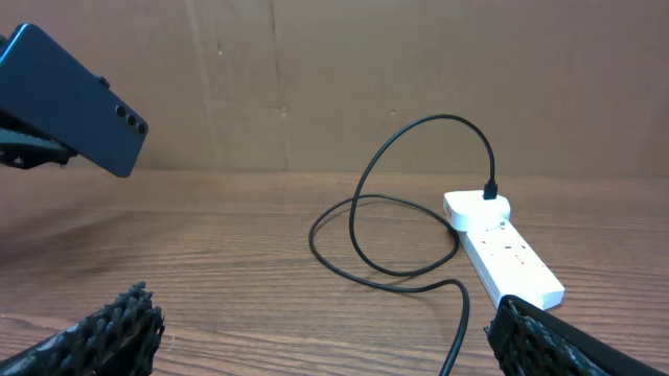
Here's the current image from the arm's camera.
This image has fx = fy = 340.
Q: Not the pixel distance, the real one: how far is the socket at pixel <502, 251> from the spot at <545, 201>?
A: 202 mm
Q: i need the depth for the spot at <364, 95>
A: 571 mm
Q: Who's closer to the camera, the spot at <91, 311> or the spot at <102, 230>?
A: the spot at <91, 311>
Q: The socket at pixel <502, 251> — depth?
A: 359 mm
